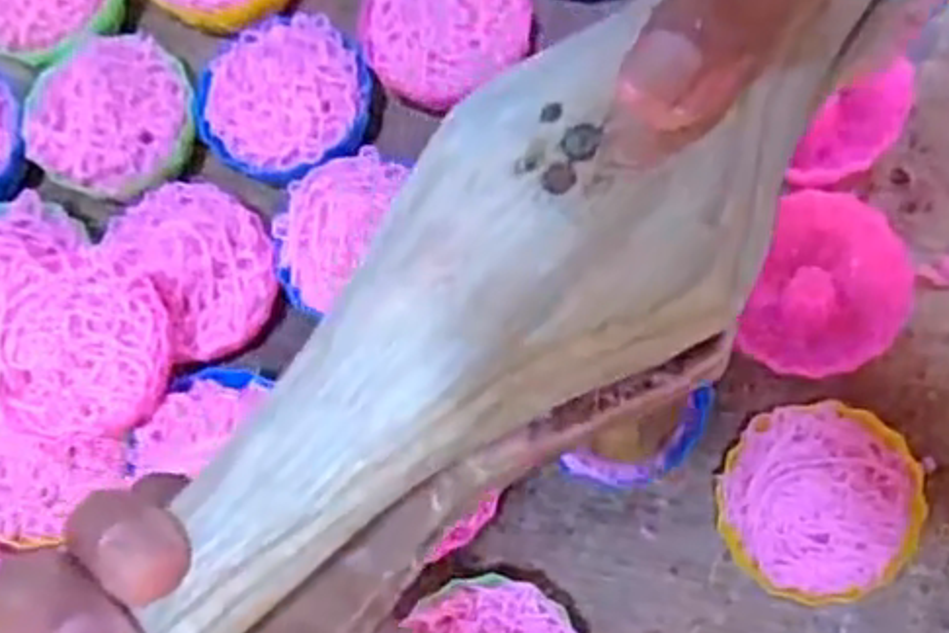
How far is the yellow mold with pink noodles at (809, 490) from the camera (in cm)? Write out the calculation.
Endpoints: (715, 506), (929, 506)
Physical span ≈ 6.6 cm
Span in the image = 929 − 715 = 214 px
Focal length ≈ 1150 px
Depth = focal length × physical span / span in the image = 1150 × 6.6 / 214 = 35.5 cm
